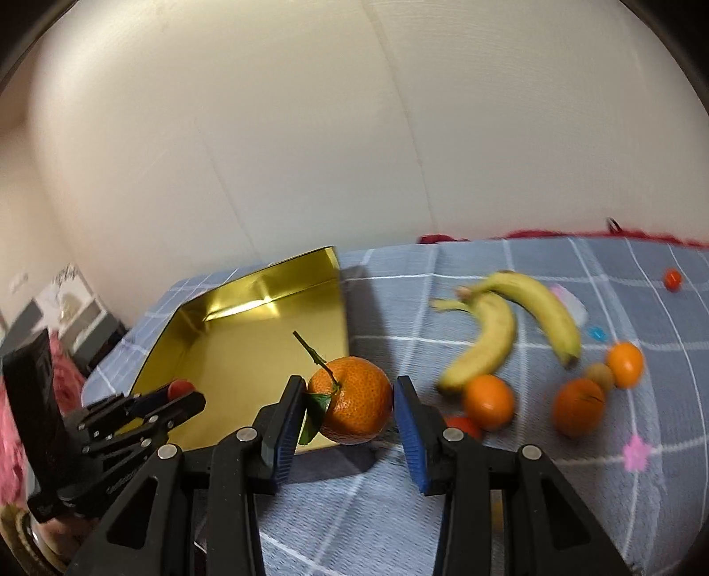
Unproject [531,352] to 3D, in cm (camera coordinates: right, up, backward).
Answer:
(15.4, -3.6, -19.1)

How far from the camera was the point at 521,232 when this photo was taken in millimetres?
331

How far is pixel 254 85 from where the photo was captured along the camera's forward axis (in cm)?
31.9

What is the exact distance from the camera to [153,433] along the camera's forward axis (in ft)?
0.40

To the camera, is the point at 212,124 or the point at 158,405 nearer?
the point at 158,405

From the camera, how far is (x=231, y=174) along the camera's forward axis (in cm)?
45.9

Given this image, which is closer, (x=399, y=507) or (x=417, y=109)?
(x=399, y=507)

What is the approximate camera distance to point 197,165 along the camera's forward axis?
1.522ft

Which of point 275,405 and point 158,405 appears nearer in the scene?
point 275,405

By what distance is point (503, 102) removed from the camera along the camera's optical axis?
0.23 metres

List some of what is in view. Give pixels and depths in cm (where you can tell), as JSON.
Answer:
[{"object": "stemmed mandarin", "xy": [355, 401], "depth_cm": 10.7}, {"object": "small red fruit", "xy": [179, 387], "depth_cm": 17.9}, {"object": "brownish round fruit", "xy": [601, 375]}, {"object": "empty gold box", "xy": [247, 350], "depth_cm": 31.8}]

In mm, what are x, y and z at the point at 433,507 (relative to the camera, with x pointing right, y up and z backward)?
(52, -124, -131)

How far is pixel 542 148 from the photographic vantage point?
24.9cm

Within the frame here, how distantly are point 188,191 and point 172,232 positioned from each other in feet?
0.59

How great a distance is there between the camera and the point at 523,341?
7.98 inches

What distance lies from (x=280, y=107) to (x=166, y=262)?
672 mm

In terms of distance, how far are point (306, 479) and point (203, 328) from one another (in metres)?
0.32

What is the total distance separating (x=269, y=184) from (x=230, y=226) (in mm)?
166
